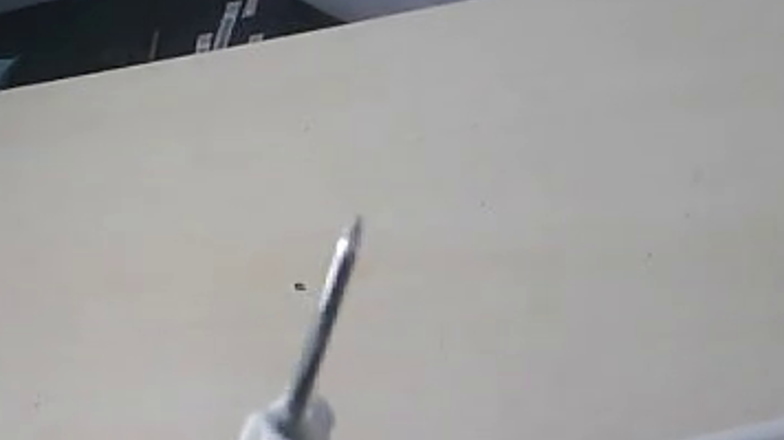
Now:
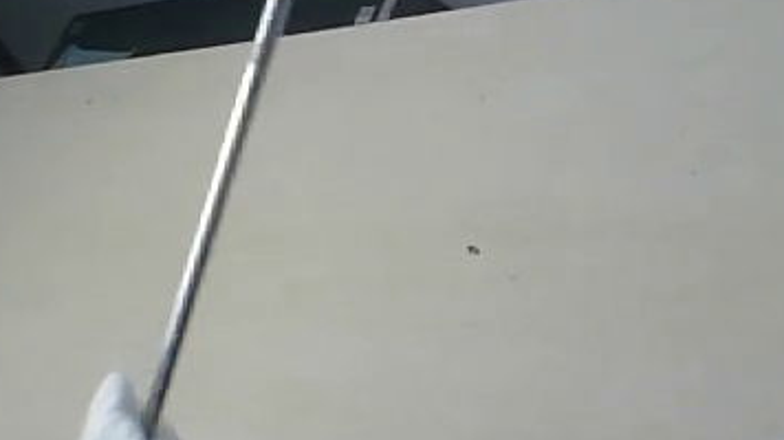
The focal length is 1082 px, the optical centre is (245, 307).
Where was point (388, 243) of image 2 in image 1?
[228, 281]
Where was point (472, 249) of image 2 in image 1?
[299, 286]
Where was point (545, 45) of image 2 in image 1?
[360, 72]
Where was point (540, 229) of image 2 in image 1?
[358, 263]
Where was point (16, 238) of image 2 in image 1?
out of view
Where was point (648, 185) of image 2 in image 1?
[448, 216]
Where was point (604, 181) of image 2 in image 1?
[411, 212]
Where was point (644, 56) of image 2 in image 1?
[444, 82]
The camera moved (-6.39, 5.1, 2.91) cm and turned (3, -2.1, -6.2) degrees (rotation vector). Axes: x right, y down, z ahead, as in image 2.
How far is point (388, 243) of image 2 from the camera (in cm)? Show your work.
In image 1: (228, 281)
Lens distortion: small
Without the rotation = (228, 281) rotated by (-3, 2.1, 6.2) degrees = (267, 338)
Shift in x = 267 - 388 = -121 px
Pixels from centre = 267 - 245 = 22 px
Depth = (focal length × move right - pixels from centre × move ahead) / shift = (1082 × (-6.39) - 22 × 2.91) / (-121) = (-6913.98 - 64.02) / (-121) = -6978 / (-121) = 57.7 cm
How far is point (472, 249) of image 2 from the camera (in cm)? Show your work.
In image 1: (299, 286)
Lens distortion: small
Without the rotation = (299, 286) rotated by (-3, 2.1, 6.2) degrees = (338, 351)
Shift in x = 338 - 472 = -134 px
Pixels from centre = 338 - 245 = 93 px
Depth = (focal length × move right - pixels from centre × move ahead) / shift = (1082 × (-6.39) - 93 × 2.91) / (-134) = (-6913.98 - 270.63) / (-134) = -7184.61 / (-134) = 53.6 cm
